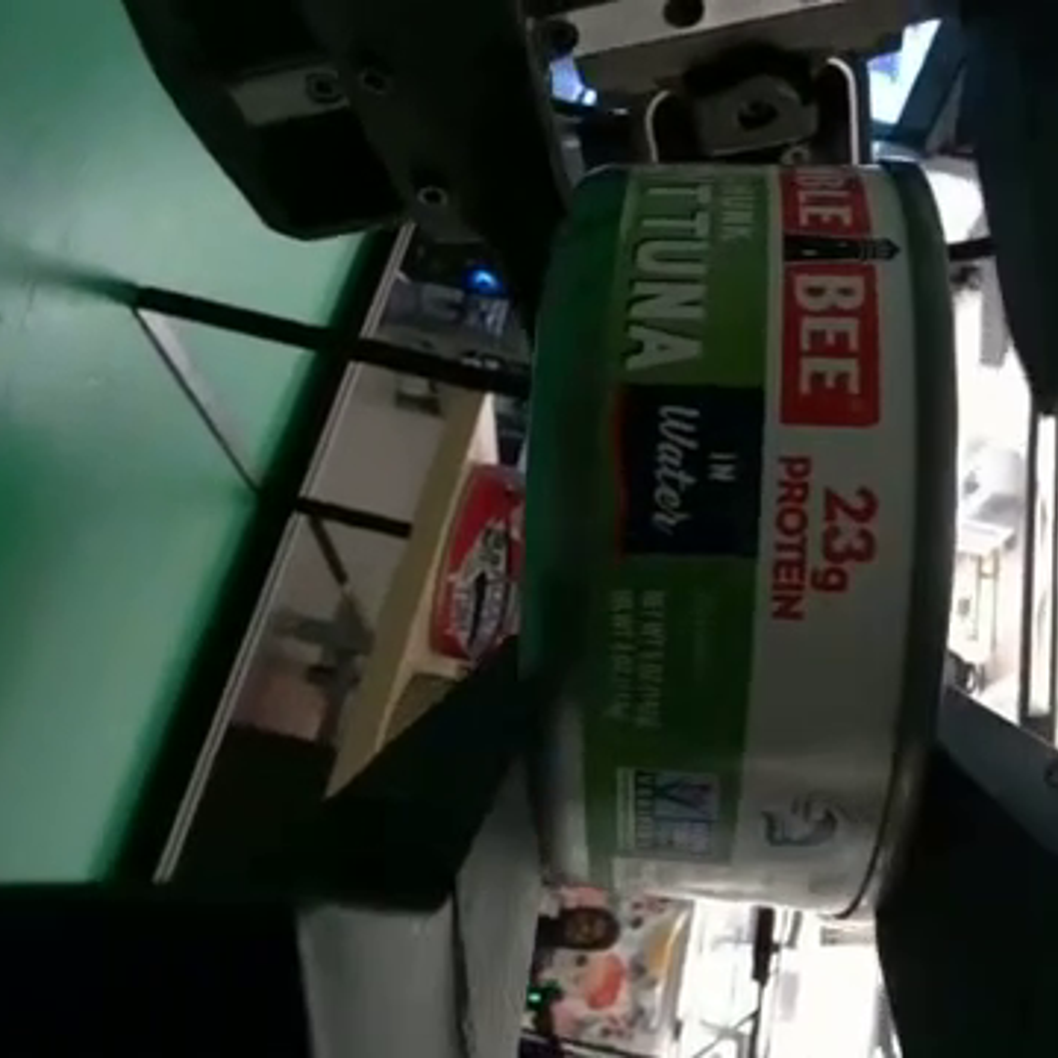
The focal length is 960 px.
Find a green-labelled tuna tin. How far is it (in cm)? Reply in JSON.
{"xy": [742, 427], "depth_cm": 7.9}
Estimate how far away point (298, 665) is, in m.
0.549
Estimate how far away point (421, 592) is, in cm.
34.5
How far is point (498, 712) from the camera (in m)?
0.083
